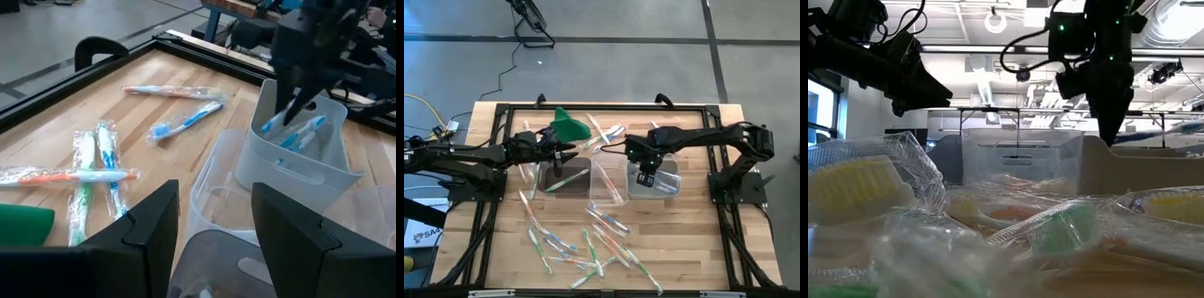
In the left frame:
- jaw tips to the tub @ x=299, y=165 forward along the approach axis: 0.178 m.
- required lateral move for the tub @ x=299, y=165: Right.
